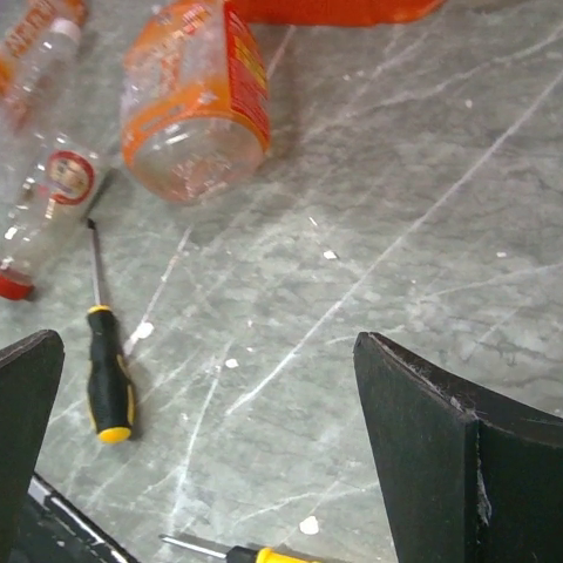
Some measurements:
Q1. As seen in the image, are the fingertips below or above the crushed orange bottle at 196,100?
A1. Below.

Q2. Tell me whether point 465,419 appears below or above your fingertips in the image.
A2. Below.

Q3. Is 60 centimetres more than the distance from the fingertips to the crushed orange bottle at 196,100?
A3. Yes.

